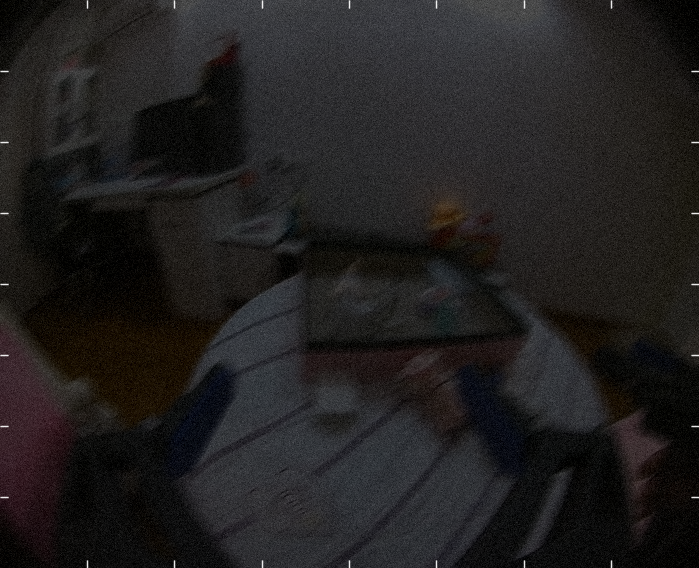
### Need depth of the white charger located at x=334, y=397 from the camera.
I'd estimate 232 mm.

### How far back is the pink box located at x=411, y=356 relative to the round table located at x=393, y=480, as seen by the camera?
It's 83 mm deeper.

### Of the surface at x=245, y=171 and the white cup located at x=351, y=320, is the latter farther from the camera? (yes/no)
No.

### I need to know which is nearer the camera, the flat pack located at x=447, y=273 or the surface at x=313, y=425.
Closer: the surface at x=313, y=425

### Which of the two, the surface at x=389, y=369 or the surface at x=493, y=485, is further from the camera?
The surface at x=389, y=369 is further.

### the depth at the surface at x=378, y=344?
Somewhere near 250 mm.

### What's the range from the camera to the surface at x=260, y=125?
About 1259 mm from the camera.

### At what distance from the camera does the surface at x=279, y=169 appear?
Around 1374 mm.

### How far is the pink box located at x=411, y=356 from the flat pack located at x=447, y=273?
It's about 224 mm.

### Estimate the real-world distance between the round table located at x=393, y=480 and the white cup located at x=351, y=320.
~171 mm

